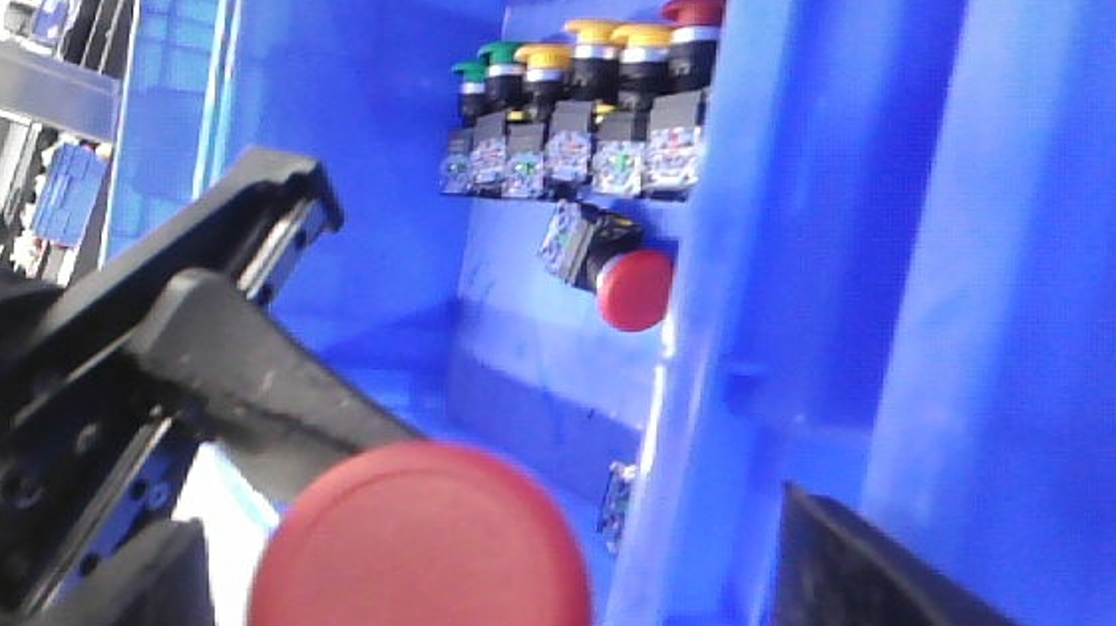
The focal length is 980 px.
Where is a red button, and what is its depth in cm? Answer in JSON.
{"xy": [420, 603], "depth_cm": 10.5}
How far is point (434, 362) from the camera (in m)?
0.617
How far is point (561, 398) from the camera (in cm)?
49.8
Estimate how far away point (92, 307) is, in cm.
17.5
